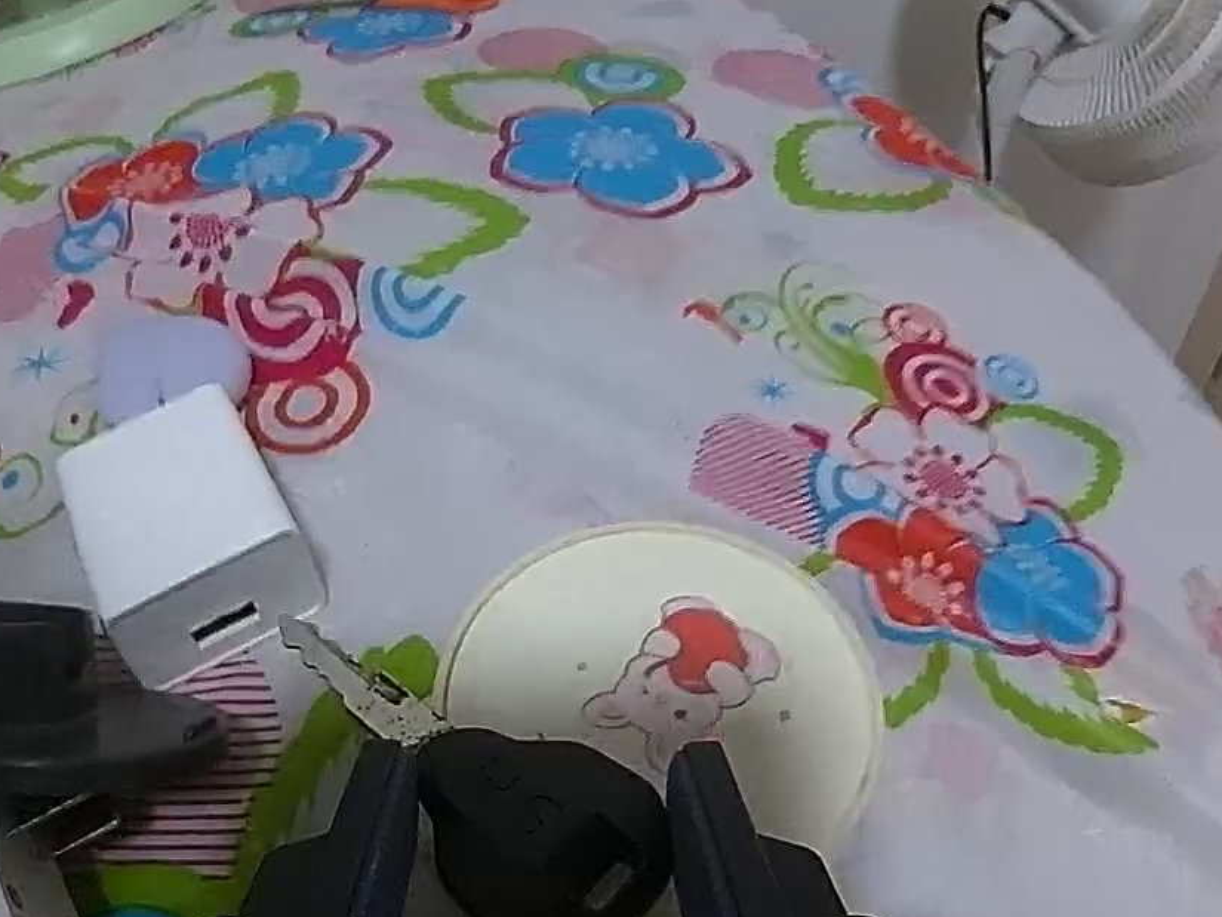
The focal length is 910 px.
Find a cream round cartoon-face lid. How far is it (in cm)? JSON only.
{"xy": [634, 645], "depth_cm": 15.1}
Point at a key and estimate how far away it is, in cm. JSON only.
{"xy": [551, 845], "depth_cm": 11.2}
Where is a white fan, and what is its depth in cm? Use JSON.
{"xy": [1153, 15], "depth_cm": 45.3}
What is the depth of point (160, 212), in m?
0.265
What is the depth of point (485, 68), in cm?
32.3
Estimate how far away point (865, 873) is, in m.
0.130
